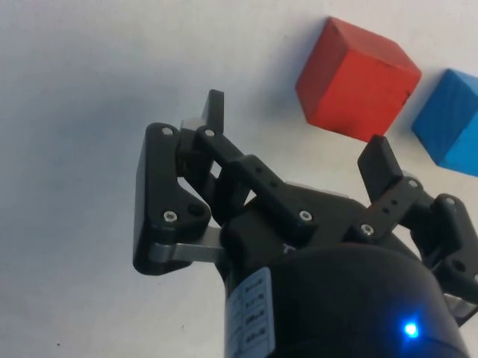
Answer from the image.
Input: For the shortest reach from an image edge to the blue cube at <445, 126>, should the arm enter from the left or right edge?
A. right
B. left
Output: A.
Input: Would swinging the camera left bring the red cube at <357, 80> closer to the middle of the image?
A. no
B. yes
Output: A.
